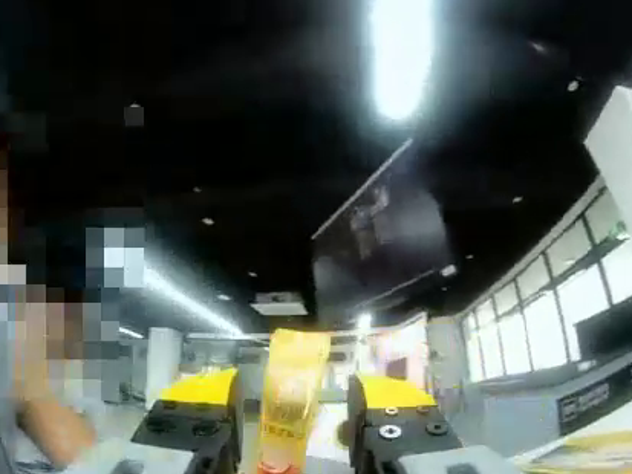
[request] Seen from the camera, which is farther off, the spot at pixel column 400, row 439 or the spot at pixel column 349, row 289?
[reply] The spot at pixel column 349, row 289
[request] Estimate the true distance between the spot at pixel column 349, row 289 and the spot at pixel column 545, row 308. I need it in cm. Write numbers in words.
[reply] Four hundred twenty-eight centimetres
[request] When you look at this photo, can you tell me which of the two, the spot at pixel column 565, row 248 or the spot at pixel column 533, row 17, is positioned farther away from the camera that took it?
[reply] The spot at pixel column 565, row 248
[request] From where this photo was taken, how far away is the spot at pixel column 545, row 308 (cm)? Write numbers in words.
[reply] Three hundred sixty-six centimetres
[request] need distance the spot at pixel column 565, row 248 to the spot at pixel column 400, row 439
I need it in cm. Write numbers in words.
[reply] Four hundred fifty-three centimetres
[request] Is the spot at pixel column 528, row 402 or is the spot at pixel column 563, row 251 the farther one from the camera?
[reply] The spot at pixel column 563, row 251
